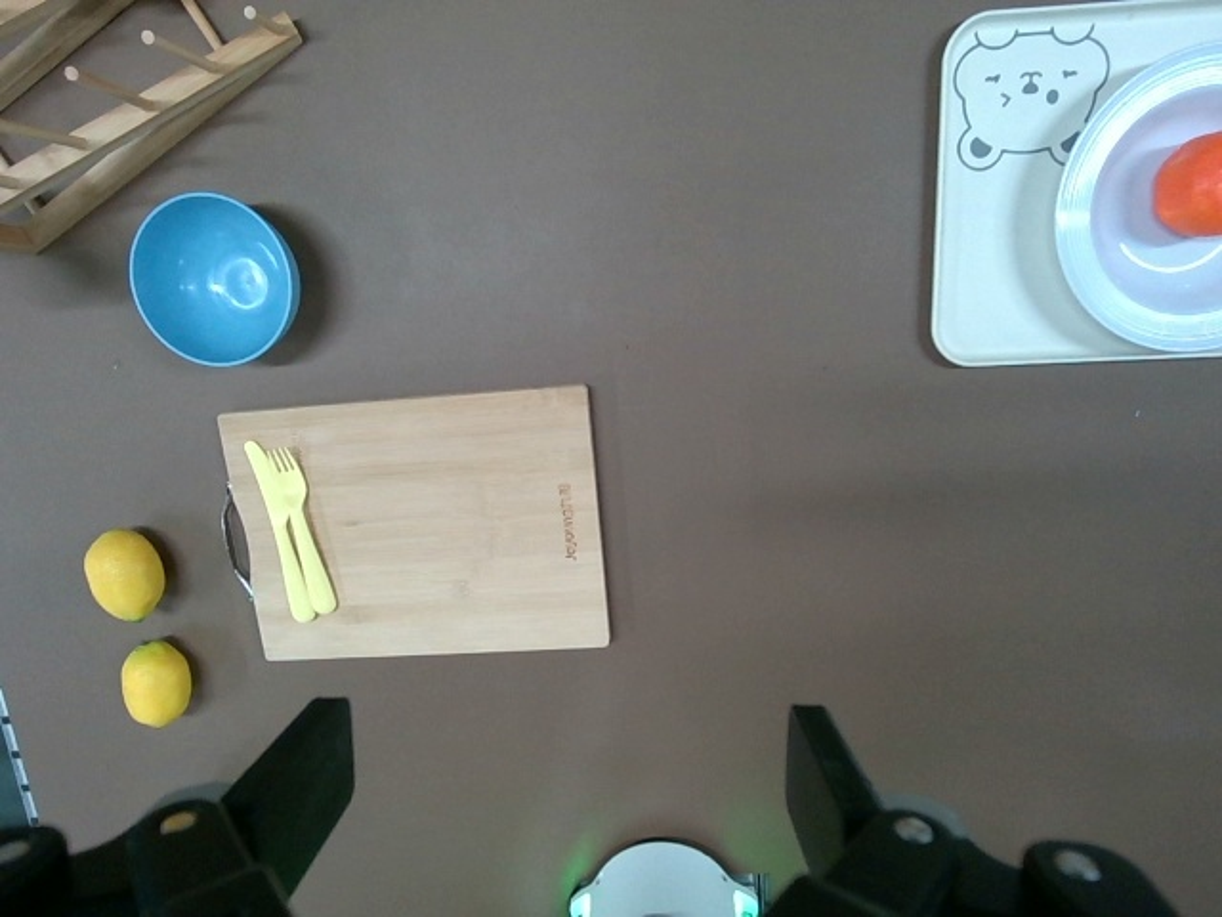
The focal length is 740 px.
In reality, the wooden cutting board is 0.33m wide.
